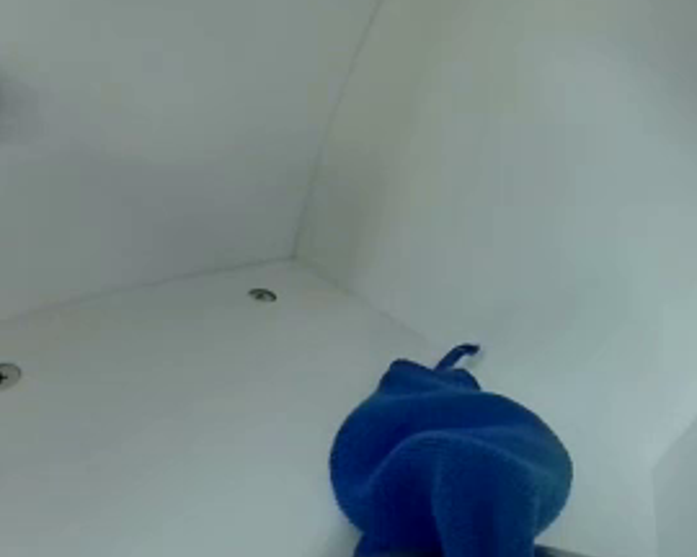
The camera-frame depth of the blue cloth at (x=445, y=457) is ten centimetres.
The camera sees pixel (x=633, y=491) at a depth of fourteen centimetres.
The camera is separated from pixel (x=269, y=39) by nineteen centimetres.
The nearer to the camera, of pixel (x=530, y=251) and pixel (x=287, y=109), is pixel (x=530, y=251).
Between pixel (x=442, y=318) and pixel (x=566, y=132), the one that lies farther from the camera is pixel (x=442, y=318).
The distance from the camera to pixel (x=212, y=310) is twenty centimetres.
